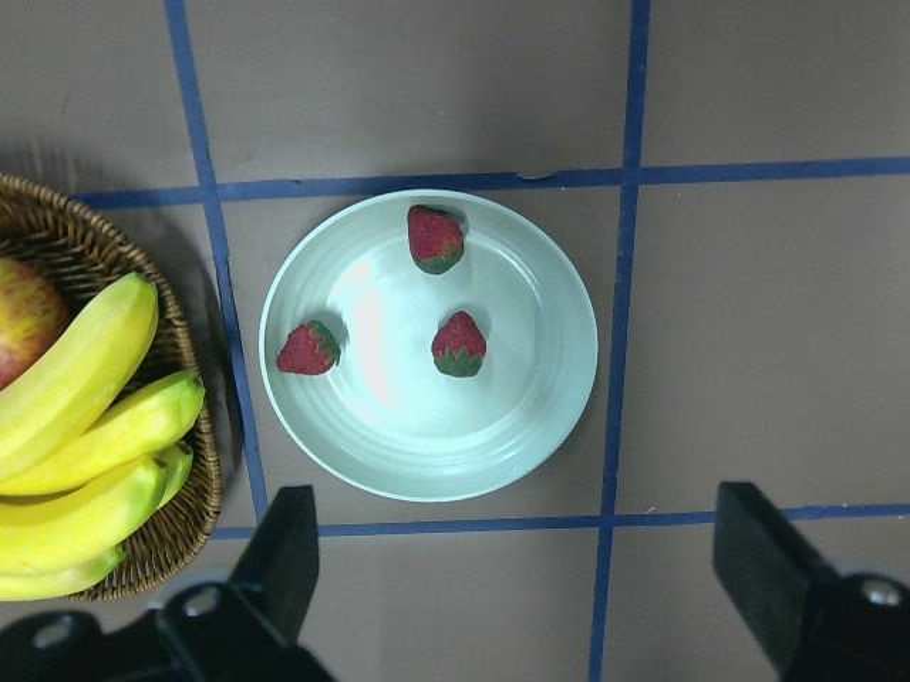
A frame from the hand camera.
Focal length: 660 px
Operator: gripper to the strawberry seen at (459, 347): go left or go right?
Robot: left
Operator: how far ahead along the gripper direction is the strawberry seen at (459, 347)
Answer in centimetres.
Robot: around 21.8 centimetres
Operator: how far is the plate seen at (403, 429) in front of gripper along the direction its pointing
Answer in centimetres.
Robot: around 25.4 centimetres
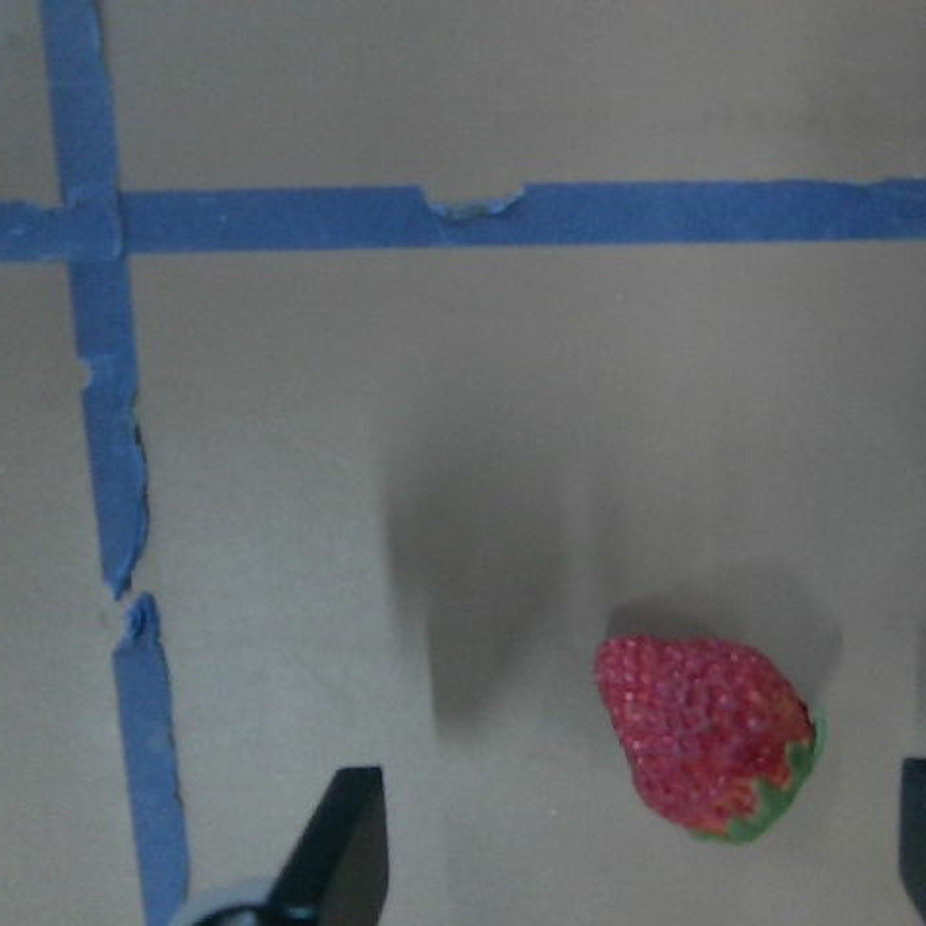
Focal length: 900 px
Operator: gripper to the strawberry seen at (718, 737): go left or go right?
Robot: right
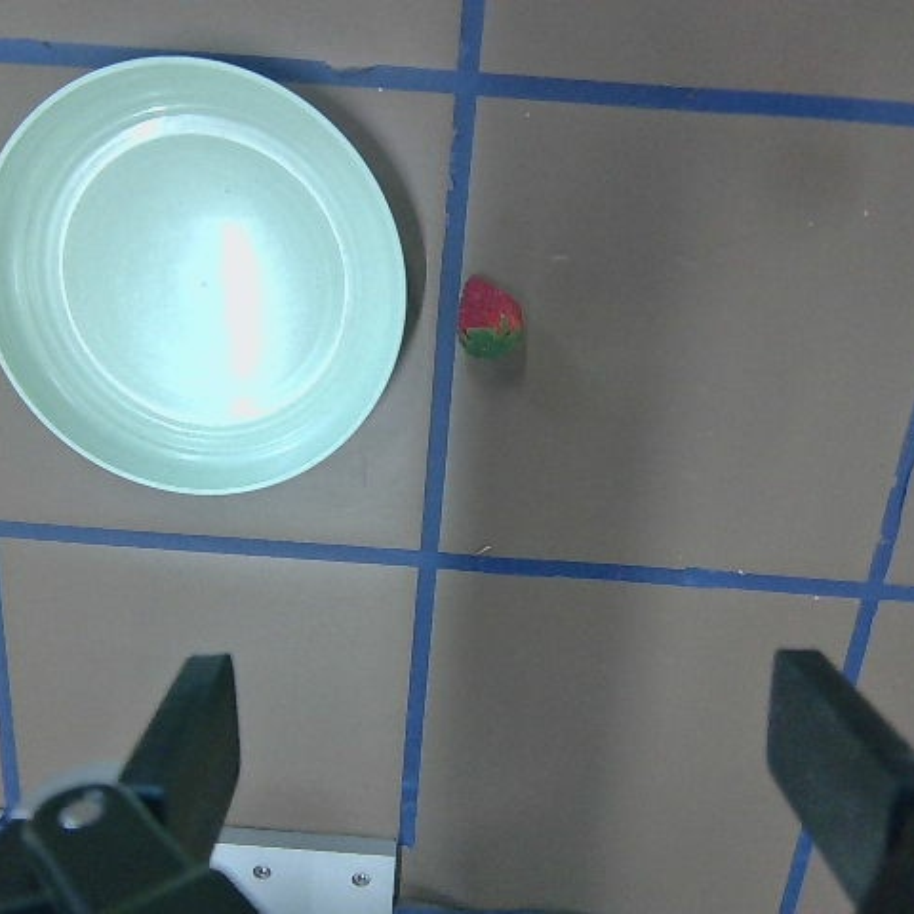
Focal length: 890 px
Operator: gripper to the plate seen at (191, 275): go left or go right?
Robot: left
